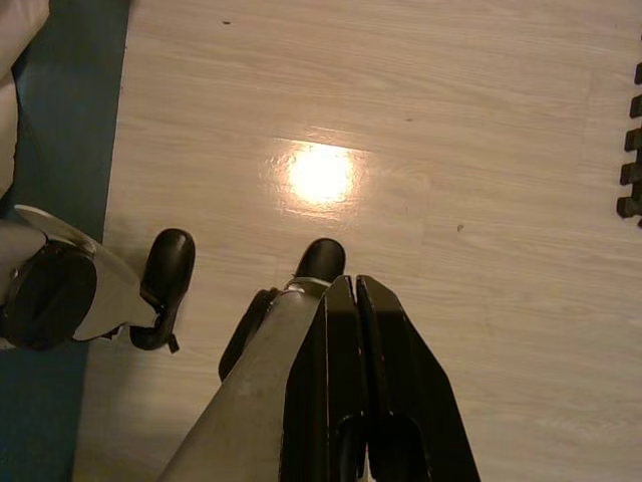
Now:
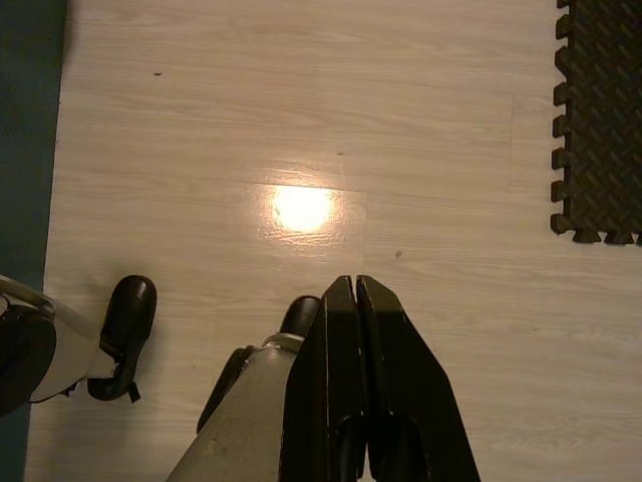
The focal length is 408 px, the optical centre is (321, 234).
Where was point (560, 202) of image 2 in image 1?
[629, 185]
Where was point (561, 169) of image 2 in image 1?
[634, 151]
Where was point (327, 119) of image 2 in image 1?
[398, 83]
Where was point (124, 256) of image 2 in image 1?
[185, 209]
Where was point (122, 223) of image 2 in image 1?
[184, 176]
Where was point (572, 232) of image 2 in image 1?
[638, 217]
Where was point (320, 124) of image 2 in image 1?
[390, 87]
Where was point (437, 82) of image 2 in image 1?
[515, 52]
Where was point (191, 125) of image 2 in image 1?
[258, 79]
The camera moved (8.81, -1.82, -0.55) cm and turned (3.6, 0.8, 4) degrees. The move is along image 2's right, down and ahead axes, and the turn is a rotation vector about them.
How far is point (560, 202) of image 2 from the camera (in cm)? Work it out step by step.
In image 1: (629, 185)
Lens distortion: small
Corrected for the turn = (629, 185) rotated by (-3.6, -0.8, -4) degrees = (615, 190)
Shift in x = 615 - 560 = 55 px
Pixels from centre = 615 - 321 = 294 px
Depth = (focal length × move right - pixels from centre × move ahead) / shift = (408 × 8.81 - 294 × (-0.55)) / 55 = (3594.48 - (-161.7)) / 55 = 3756.18 / 55 = 68.3 cm
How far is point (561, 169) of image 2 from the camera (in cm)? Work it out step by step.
In image 1: (634, 151)
Lens distortion: small
Corrected for the turn = (634, 151) rotated by (-3.6, -0.8, -4) degrees = (616, 157)
Shift in x = 616 - 561 = 55 px
Pixels from centre = 616 - 321 = 295 px
Depth = (focal length × move right - pixels from centre × move ahead) / shift = (408 × 8.81 - 295 × (-0.55)) / 55 = (3594.48 - (-162.25)) / 55 = 3756.73 / 55 = 68.3 cm
